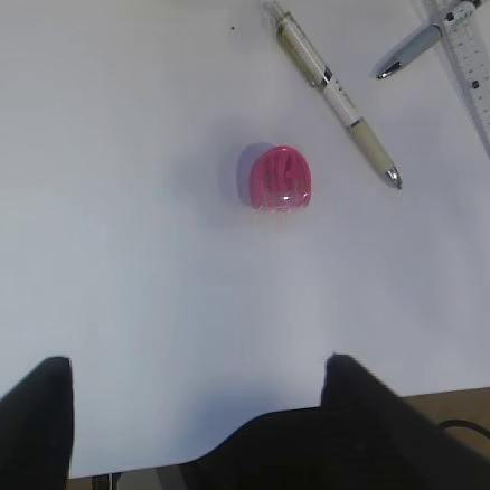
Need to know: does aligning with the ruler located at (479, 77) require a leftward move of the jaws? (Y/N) N
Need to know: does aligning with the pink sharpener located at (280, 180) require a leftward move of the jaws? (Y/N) N
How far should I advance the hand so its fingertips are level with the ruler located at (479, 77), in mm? Around 309 millimeters forward.
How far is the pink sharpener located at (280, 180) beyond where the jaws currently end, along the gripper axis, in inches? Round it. Roughly 9 inches.
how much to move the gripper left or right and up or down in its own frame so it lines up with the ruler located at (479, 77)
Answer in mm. Go 200 millimeters right and 46 millimeters up.
